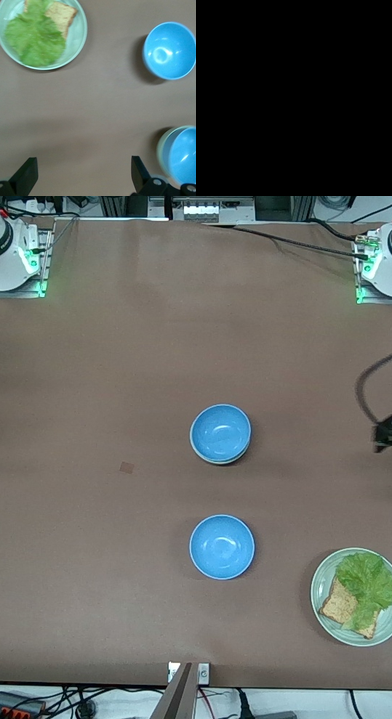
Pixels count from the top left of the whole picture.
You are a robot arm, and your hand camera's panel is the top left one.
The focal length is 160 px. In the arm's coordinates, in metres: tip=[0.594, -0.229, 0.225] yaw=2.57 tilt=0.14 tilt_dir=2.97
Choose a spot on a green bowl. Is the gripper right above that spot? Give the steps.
Green bowl: at (163, 150)
Spot straight below the gripper: (79, 121)
Error right in the image ≈ 0.194 m
Error up in the image ≈ -0.068 m
Image right, in the arm's axes = (cos(yaw), sin(yaw)) = (cos(2.57), sin(2.57)) = (-0.841, 0.541)
Image up, in the arm's axes = (-sin(yaw), cos(yaw)) = (-0.541, -0.841)
Move = error right * image right + error up * image up = 0.194 * (-0.841, 0.541) + (-0.068) * (-0.541, -0.841) = (-0.126, 0.162) m
Goal = tip + move = (0.594, -0.229) + (-0.126, 0.162) = (0.468, -0.067) m
Length of the move = sqrt((-0.126)^2 + 0.162^2) = 0.205 m
Lined up (within 0.02 m)? 0.205 >= 0.02, so no
